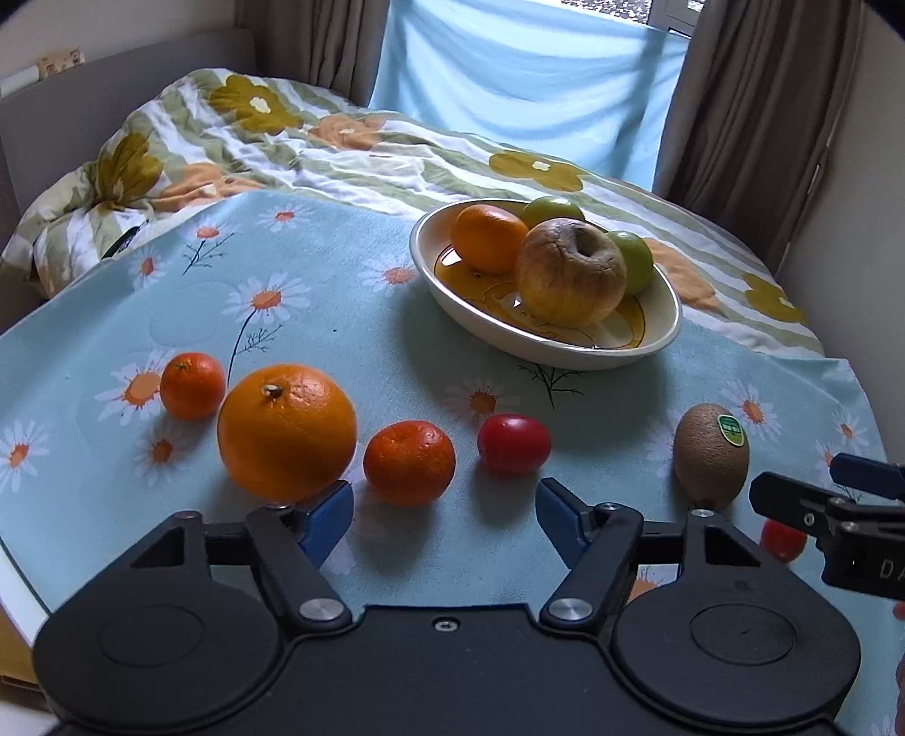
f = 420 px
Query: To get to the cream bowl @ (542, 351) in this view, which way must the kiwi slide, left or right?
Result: Left.
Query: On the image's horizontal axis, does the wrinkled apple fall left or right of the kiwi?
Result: Left.
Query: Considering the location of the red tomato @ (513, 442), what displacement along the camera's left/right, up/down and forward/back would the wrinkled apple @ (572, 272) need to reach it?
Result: Left 4.1 cm, then down 9.0 cm, then back 3.7 cm.
